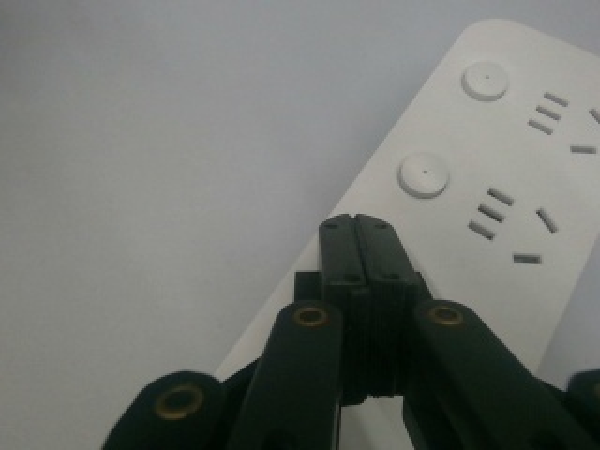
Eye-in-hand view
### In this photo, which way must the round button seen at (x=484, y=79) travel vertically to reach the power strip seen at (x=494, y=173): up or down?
down

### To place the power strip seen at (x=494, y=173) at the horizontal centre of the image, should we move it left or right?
left

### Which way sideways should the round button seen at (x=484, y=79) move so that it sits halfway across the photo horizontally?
left

